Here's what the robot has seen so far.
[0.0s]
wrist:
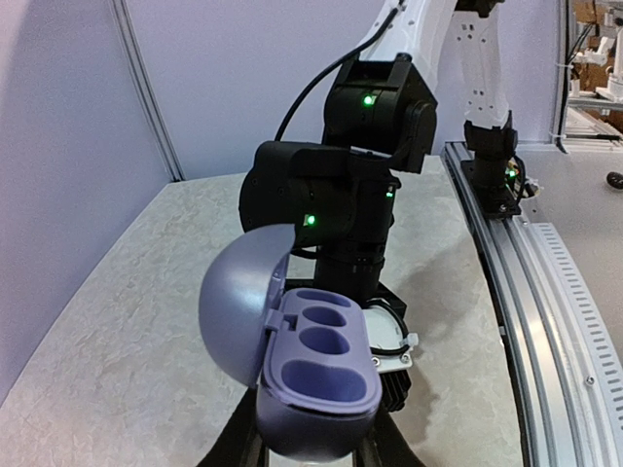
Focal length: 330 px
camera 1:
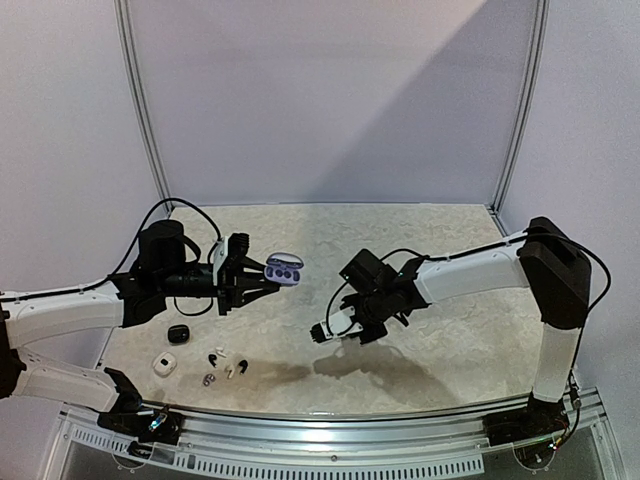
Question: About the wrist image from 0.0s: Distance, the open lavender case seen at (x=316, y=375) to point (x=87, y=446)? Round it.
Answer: ~41 cm

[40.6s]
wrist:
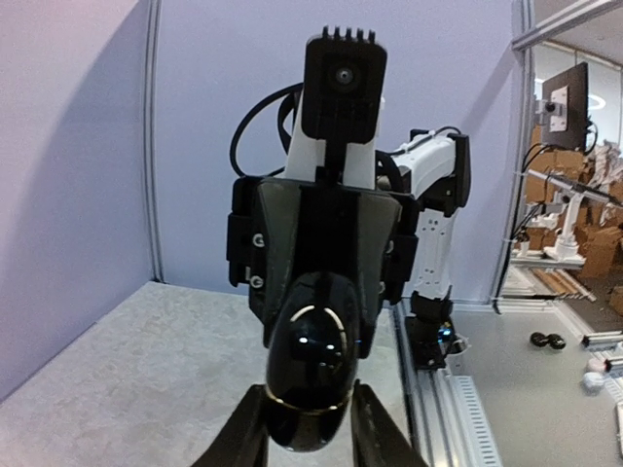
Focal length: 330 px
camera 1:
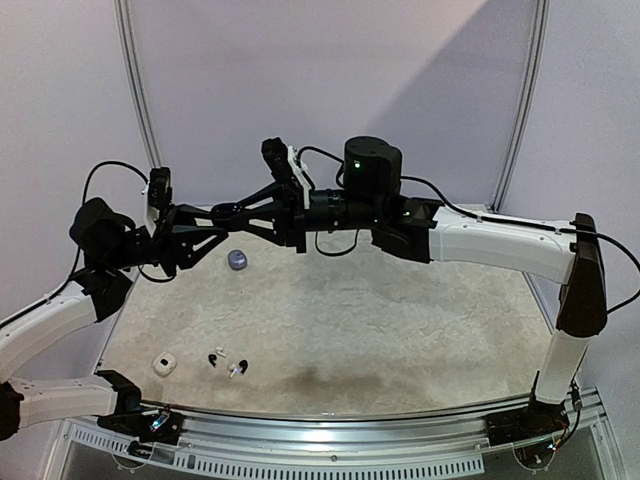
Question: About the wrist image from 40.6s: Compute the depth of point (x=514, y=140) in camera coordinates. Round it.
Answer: ~73 cm

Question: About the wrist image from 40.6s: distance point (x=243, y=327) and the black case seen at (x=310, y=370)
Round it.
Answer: ~71 cm

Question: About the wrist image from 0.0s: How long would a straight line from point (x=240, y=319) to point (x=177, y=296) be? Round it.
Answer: ~47 cm

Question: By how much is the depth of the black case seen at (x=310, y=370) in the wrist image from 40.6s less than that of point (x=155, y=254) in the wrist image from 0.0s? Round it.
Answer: 51 cm

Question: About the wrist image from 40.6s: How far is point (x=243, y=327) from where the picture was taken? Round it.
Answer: ~74 cm

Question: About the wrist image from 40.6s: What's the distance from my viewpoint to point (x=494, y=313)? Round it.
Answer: ~80 cm

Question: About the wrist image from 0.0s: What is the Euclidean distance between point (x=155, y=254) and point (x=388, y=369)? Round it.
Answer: ~51 cm

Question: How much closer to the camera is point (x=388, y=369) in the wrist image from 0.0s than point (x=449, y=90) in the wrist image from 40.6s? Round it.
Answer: 52 cm

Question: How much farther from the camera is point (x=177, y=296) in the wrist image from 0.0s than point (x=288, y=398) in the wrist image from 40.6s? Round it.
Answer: 41 cm

